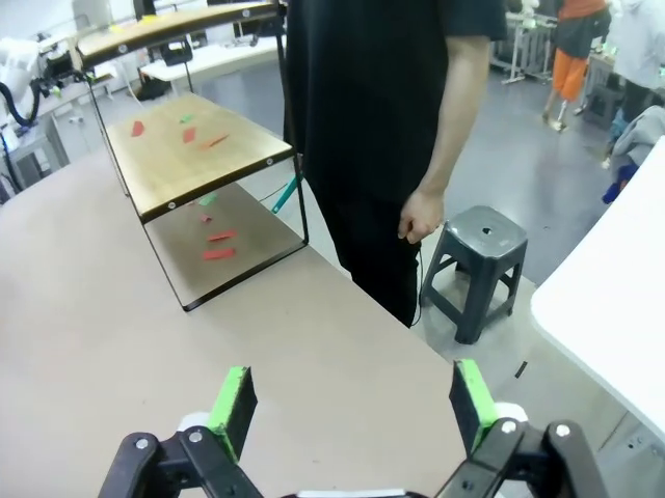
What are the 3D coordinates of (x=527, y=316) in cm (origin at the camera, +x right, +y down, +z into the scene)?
(79.2, 24.0, 137.4)

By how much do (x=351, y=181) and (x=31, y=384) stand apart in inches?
24.89

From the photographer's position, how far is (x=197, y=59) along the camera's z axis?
172.9cm

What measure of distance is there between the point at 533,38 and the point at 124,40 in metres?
4.635

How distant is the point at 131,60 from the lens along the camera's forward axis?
4.039 metres

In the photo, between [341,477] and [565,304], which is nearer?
[341,477]

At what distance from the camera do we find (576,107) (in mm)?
3140

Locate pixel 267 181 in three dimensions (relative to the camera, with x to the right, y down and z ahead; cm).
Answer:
(-42.0, -49.6, 234.8)

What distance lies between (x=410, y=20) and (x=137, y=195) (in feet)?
1.396

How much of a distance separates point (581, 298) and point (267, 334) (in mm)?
430

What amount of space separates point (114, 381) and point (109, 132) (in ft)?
1.493

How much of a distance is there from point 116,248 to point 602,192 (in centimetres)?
262.9

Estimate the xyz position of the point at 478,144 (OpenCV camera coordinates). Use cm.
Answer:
(105.7, -82.5, 249.7)

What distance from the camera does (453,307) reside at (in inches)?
54.46

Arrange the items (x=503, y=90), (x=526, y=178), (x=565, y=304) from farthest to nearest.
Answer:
1. (x=503, y=90)
2. (x=526, y=178)
3. (x=565, y=304)

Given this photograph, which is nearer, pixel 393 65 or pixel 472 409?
pixel 472 409

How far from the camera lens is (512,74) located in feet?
12.178

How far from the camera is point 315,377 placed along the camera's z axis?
0.399m

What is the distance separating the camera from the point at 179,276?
528mm

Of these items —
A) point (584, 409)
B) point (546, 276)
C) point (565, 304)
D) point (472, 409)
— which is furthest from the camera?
point (546, 276)

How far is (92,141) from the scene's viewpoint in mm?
2803

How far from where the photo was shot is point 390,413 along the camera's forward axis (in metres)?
0.360

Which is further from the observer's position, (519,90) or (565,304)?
(519,90)
